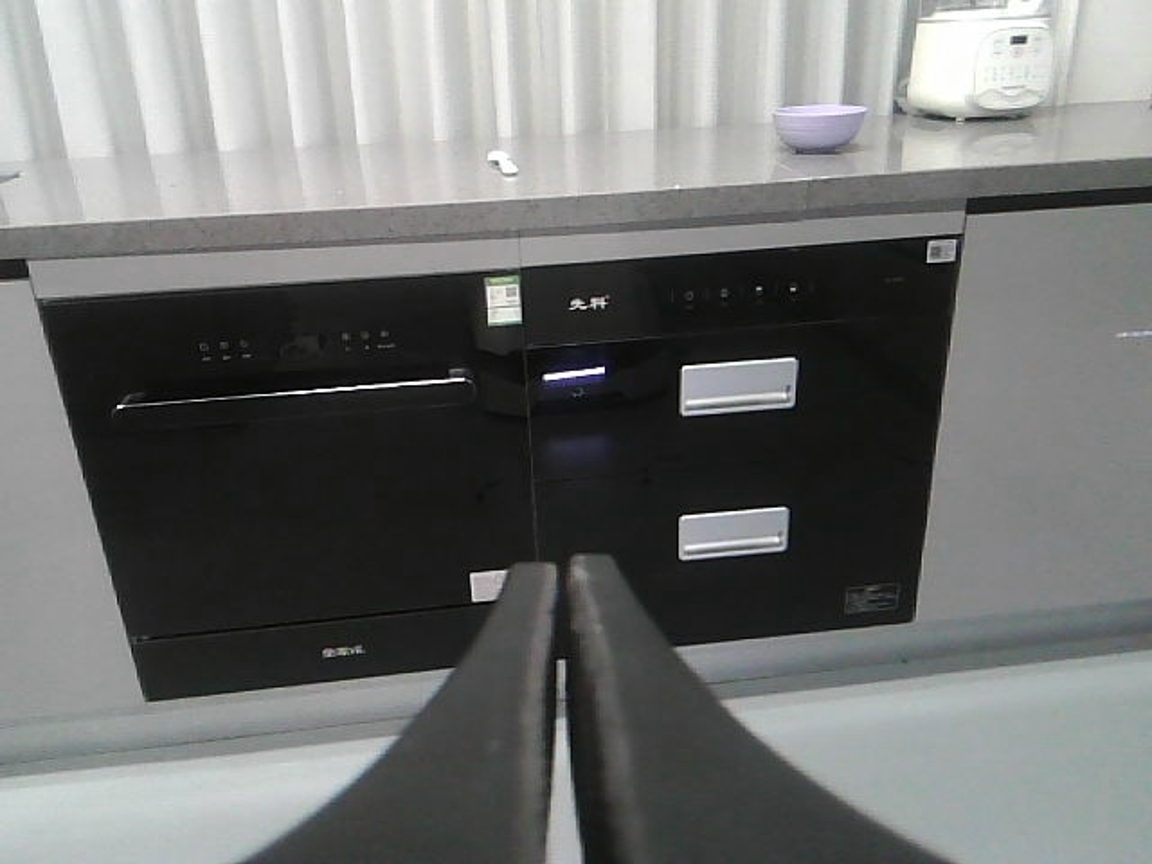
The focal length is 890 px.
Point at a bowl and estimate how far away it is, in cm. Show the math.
Location: (805, 126)
Endpoints: (776, 128), (859, 128)
Apparent size = 859 − 776 = 83 px
Physical size ≈ 11.4 cm
Depth = focal length × physical size ÷ apparent size = 890 × 11.4 ÷ 83 = 122.2 cm
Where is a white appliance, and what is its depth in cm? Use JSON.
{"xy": [981, 53], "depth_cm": 149.8}
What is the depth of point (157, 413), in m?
1.141
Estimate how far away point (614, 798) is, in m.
0.073
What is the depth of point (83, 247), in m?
1.063
